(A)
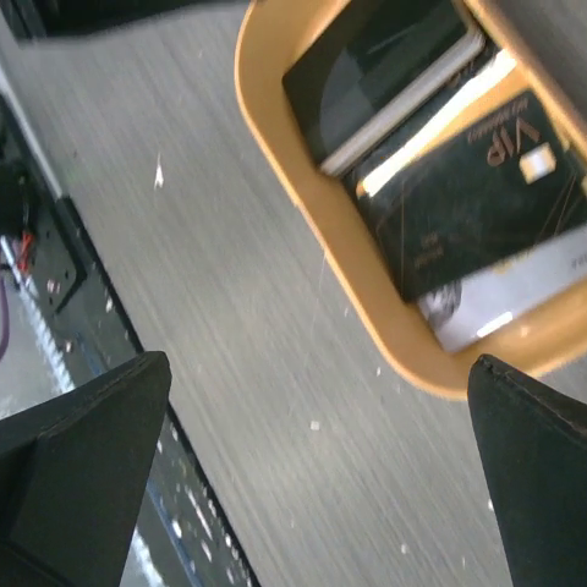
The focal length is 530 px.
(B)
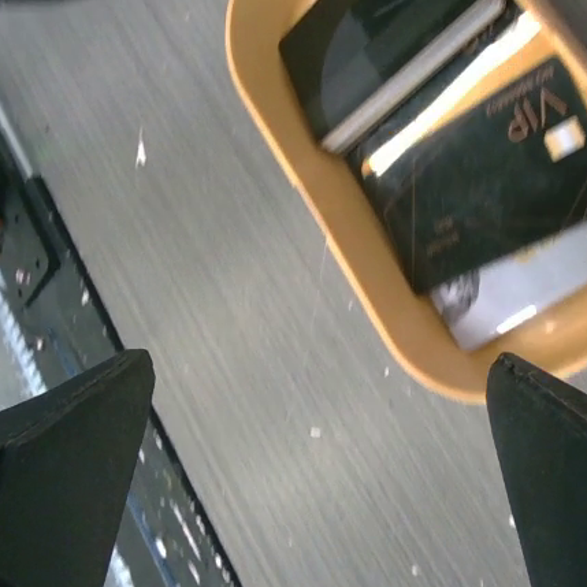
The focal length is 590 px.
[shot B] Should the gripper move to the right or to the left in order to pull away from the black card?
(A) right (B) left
B
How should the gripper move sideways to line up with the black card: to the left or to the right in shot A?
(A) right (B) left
A
